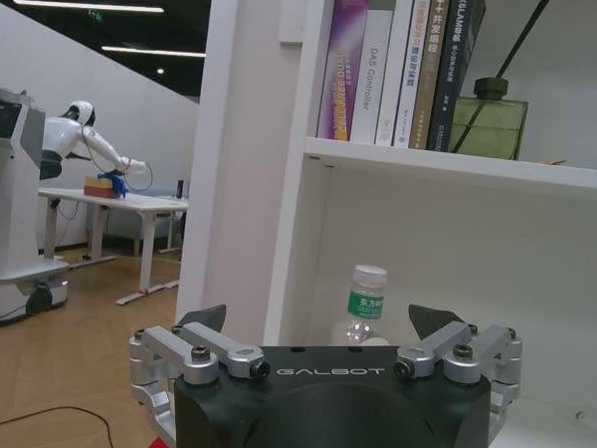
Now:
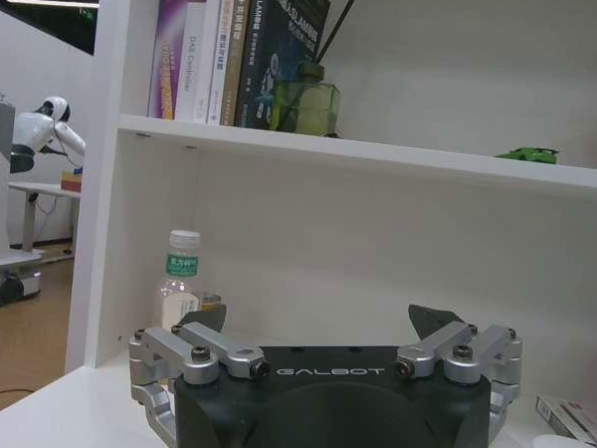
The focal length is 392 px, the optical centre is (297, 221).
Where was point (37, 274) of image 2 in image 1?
[64, 282]
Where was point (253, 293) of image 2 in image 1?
[388, 322]
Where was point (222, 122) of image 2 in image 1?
[412, 145]
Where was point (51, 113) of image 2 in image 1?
[77, 118]
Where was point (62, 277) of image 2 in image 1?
[81, 284]
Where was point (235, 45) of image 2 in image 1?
[430, 58]
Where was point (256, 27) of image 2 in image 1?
[456, 39]
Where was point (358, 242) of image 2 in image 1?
[512, 269]
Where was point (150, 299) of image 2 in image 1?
[296, 335]
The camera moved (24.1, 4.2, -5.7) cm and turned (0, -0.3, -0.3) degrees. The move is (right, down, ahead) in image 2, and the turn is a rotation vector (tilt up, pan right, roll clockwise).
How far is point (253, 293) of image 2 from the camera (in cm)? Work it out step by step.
In image 1: (388, 322)
Lens distortion: small
With the camera's turn undone = (388, 322) rotated by (0, 0.3, 0.3) degrees = (390, 323)
Parallax in x = 390 − 253 = 137 px
Pixels from centre = 390 − 297 = 93 px
Depth = (focal length × move right − pixels from centre × move ahead) / parallax = (392 × 24.1 − 93 × (-5.7)) / 137 = (9447.2 − (-530.1)) / 137 = 9977.3 / 137 = 72.8 cm
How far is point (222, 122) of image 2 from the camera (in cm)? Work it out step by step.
In image 1: (412, 145)
Lens distortion: small
With the camera's turn undone = (412, 145) rotated by (0, 0.3, 0.3) degrees = (415, 145)
Parallax in x = 415 − 222 = 193 px
Pixels from centre = 415 − 297 = 118 px
Depth = (focal length × move right − pixels from centre × move ahead) / parallax = (392 × 24.1 − 118 × (-5.7)) / 193 = (9447.2 − (-672.6)) / 193 = 10119.8 / 193 = 52.4 cm
